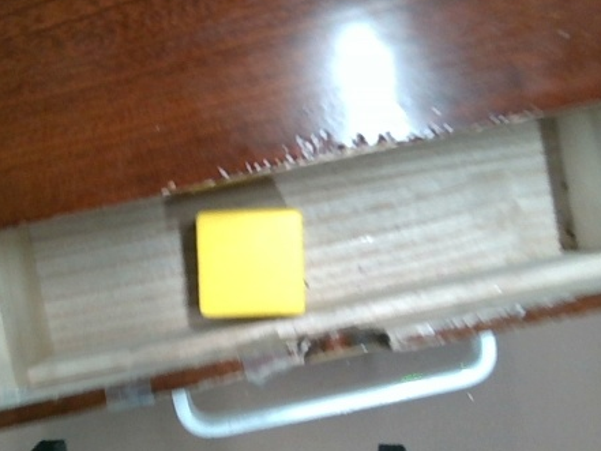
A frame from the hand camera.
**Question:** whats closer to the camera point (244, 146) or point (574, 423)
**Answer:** point (244, 146)

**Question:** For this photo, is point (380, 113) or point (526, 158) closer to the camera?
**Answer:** point (380, 113)

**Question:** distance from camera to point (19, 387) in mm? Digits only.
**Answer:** 231

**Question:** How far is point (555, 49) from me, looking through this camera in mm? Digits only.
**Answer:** 224

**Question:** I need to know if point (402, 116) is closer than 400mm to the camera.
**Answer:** yes

